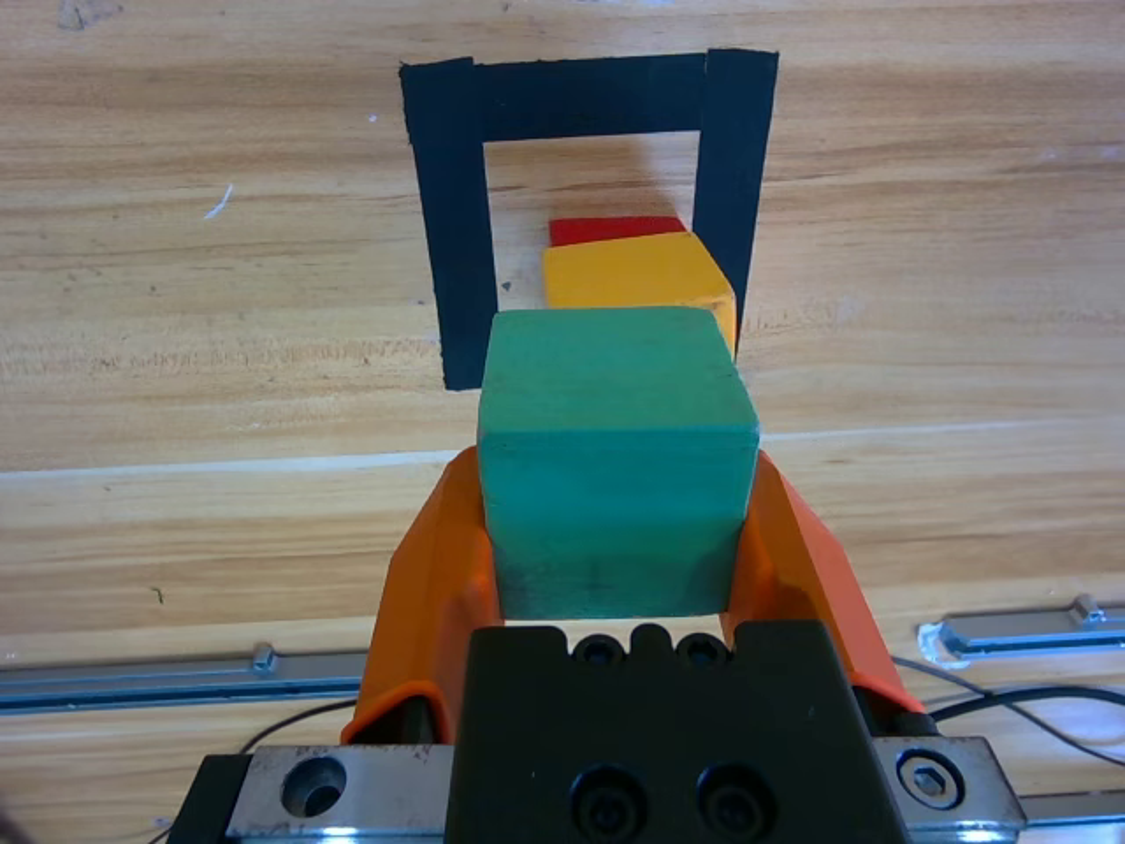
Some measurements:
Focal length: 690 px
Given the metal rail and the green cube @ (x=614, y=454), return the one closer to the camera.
The green cube
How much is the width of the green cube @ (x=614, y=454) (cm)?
Roughly 4 centimeters
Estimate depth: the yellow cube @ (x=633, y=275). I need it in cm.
Roughly 15 centimeters
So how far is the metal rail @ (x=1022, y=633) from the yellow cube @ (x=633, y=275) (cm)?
Roughly 29 centimeters
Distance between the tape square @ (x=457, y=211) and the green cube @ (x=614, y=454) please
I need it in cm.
Roughly 13 centimeters
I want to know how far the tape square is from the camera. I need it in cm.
Roughly 21 centimeters
